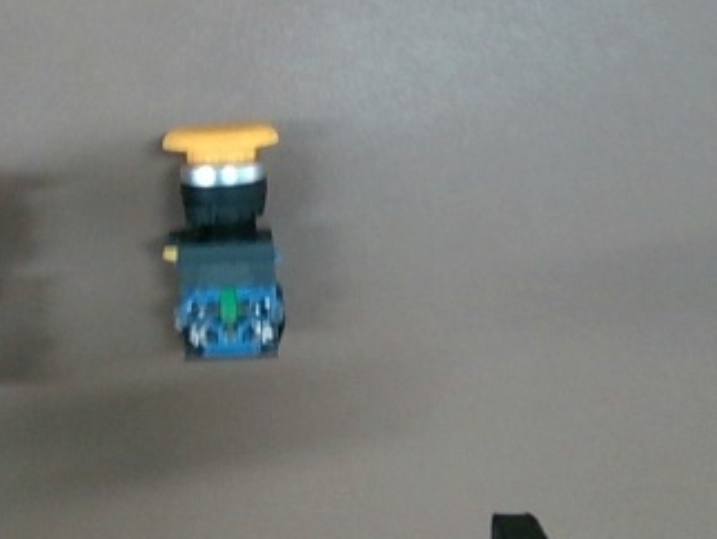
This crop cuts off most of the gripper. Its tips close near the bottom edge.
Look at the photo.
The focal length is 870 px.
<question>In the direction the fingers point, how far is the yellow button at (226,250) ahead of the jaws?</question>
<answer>0.131 m.</answer>
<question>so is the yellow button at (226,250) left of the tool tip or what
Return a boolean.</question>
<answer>True</answer>
